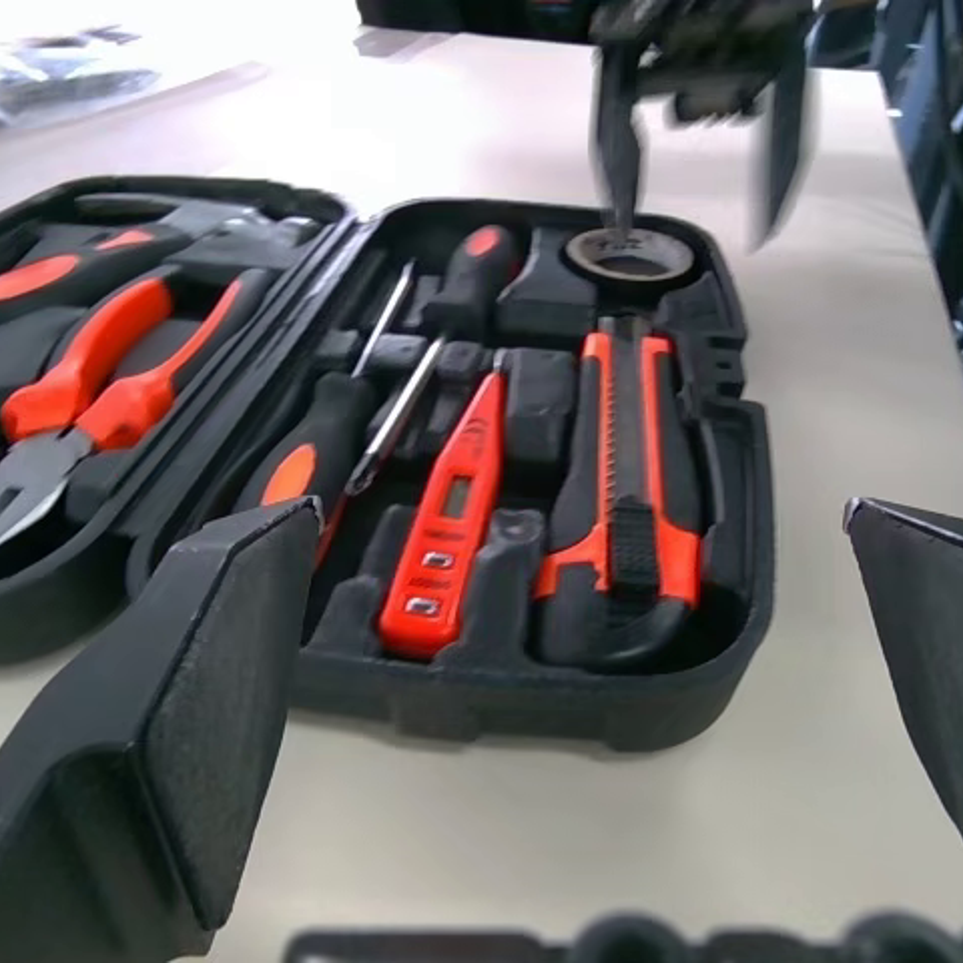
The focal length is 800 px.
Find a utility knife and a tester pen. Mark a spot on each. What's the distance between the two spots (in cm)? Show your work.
Utility knife: pixel (630, 472), depth ≈ 20.8 cm
Tester pen: pixel (444, 526), depth ≈ 18.8 cm
Difference across the image ≈ 4.9 cm
Depth difference = 20.8 - 18.8 = 2.0 cm
Total distance = √(difference across the image² + depth difference²) = √(4.9² + 2.0²) = 5.3 cm
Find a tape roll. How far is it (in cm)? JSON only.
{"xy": [626, 253], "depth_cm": 31.5}
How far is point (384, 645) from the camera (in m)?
0.165
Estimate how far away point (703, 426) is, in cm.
22.3
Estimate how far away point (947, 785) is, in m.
0.079
